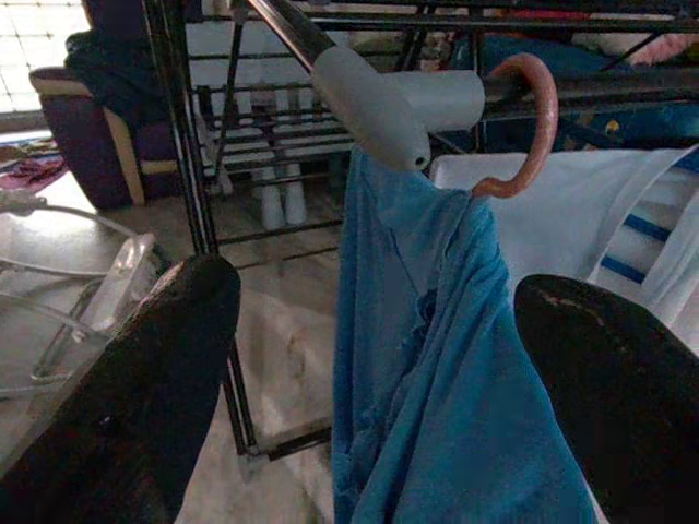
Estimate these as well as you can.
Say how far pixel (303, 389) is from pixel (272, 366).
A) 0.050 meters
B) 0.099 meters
B
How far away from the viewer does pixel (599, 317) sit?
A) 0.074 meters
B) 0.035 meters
A
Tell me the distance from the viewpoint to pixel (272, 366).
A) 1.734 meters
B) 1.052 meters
B
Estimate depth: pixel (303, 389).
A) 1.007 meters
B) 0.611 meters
A
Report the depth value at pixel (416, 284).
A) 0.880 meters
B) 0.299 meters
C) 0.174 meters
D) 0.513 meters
B
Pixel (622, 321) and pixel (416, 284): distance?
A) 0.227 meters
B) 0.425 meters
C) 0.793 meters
A
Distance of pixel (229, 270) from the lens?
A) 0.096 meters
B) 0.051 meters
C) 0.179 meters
A
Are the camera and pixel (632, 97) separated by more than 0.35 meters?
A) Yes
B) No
B
